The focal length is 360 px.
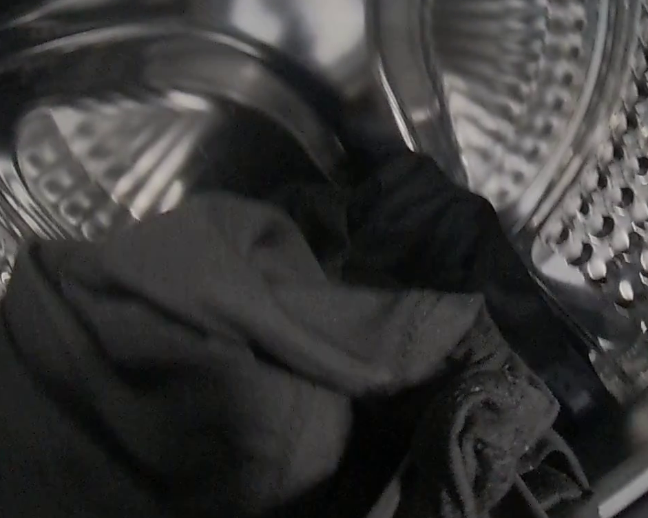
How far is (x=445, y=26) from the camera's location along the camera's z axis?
0.198 meters

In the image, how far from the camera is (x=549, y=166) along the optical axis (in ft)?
0.878

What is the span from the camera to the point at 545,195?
0.891ft

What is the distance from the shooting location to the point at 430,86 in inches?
7.97

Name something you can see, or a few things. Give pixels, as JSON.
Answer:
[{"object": "dark garment", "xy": [202, 385]}]

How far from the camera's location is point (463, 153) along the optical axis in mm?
247

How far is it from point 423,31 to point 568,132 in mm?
171

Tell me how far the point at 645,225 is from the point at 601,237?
0.036m

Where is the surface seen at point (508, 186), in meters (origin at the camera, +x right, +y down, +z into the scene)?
(0.158, -0.066, 0.281)

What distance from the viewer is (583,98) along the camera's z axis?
23.6 centimetres

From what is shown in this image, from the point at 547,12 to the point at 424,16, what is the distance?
0.425ft

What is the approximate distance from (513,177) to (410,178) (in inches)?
5.50

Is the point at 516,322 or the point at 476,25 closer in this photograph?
the point at 516,322

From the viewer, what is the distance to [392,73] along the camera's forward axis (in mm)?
190

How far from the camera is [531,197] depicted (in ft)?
0.915

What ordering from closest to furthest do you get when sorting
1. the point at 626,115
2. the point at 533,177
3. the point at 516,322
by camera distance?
the point at 516,322 → the point at 626,115 → the point at 533,177

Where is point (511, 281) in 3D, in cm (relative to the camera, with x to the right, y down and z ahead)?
(9.7, 1.2, 17.0)

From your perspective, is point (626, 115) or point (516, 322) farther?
point (626, 115)
